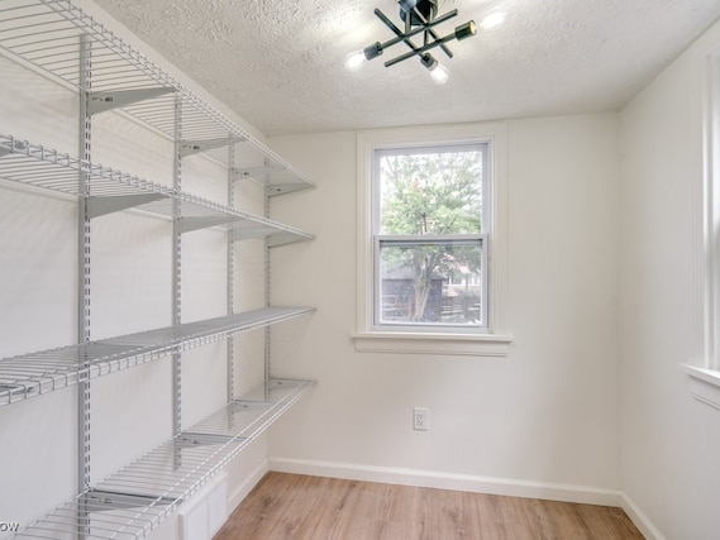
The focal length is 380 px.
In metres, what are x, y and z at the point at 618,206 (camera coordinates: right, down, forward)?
(1.45, -0.36, 2.17)

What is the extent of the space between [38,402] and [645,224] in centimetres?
255

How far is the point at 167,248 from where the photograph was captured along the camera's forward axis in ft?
5.25

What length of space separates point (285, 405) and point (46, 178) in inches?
58.0

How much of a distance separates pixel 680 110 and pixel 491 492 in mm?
2157

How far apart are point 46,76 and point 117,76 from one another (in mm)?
276

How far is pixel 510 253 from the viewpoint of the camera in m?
2.27

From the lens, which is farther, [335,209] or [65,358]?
[335,209]

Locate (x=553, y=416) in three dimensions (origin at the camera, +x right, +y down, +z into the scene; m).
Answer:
(1.11, 0.85, 2.22)

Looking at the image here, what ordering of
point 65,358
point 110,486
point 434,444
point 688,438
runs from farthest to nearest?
point 434,444
point 688,438
point 110,486
point 65,358

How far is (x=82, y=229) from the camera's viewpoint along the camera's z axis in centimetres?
119

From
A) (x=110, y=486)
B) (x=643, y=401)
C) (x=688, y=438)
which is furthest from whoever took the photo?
(x=643, y=401)

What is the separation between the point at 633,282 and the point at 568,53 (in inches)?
47.2

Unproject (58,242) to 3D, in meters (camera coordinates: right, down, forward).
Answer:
(-0.90, -0.08, 1.12)

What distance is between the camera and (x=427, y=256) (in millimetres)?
2436

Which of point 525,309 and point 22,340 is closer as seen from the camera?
point 22,340

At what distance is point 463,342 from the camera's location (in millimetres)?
2288

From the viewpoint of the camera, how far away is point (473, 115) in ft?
7.28

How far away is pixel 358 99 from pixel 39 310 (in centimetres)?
165

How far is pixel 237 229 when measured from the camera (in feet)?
6.82

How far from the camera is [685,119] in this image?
64.4 inches

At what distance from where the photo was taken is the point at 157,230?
154 cm
